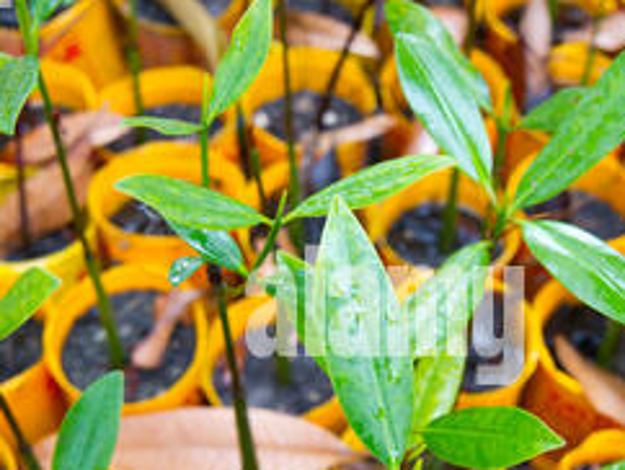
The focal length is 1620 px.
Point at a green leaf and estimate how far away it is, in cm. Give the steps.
Position in the image: (362, 337)
Edge pixels: (337, 200), (391, 460)
Span in the image = sqrt((391 - 337)^2 + (460 - 200)^2) = 266 px
True span: about 11.0 cm
Distance = focal length * true span / span in the image = 1620 * 11.0 / 266 = 67.0 cm
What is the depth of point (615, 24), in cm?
116.1
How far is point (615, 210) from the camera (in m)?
1.25
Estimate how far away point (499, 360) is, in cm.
109.0
